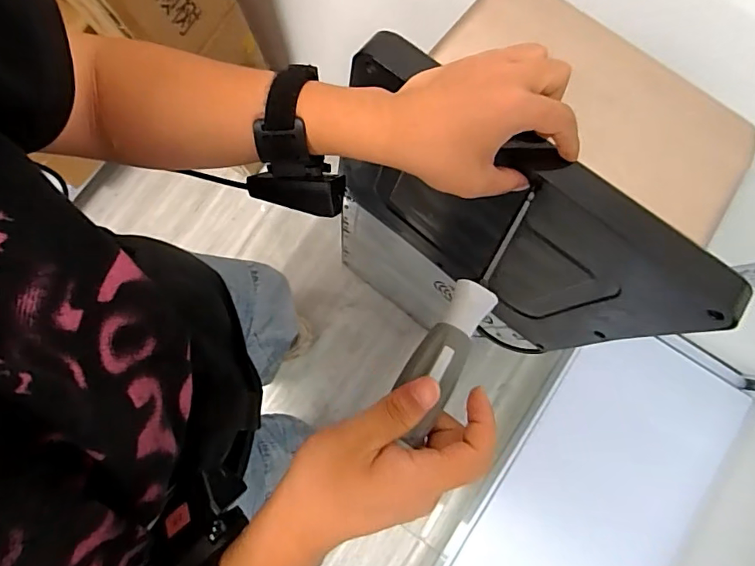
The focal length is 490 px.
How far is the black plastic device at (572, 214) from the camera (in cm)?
46.8
